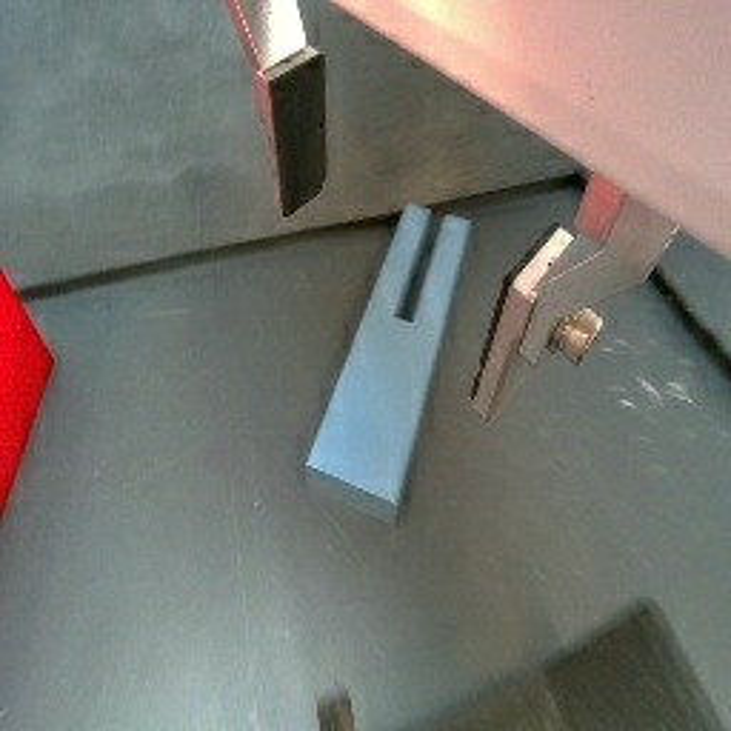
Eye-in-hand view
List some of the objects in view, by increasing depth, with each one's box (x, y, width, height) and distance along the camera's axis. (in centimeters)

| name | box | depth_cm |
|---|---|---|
| dark gray block | [425, 603, 297, 128] | 13.6 |
| blue forked block | [306, 206, 165, 317] | 19.0 |

